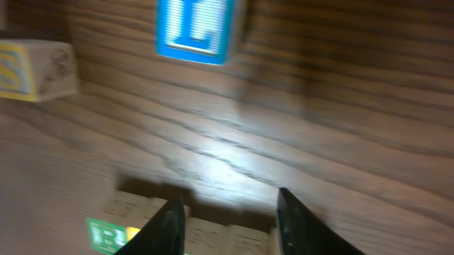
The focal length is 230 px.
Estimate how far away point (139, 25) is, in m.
0.13
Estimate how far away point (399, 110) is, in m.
0.11
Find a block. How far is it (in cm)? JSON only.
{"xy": [38, 70], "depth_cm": 12.3}
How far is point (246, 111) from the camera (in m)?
0.13
